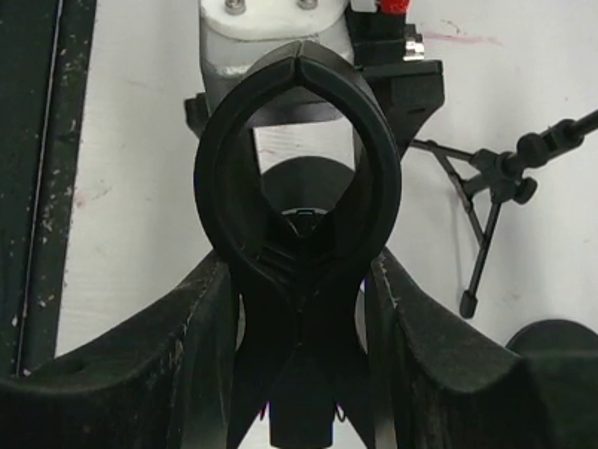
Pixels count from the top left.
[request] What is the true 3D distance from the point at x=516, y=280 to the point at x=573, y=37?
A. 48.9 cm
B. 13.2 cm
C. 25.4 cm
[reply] C. 25.4 cm
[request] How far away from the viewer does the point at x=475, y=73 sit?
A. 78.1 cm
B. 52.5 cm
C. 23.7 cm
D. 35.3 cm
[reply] B. 52.5 cm
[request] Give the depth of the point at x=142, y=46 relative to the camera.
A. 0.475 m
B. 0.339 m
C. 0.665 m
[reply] A. 0.475 m
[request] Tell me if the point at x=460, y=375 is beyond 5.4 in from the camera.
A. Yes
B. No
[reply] B. No
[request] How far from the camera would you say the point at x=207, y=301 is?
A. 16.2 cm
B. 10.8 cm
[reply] B. 10.8 cm
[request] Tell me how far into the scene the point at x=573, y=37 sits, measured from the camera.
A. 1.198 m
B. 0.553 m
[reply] B. 0.553 m
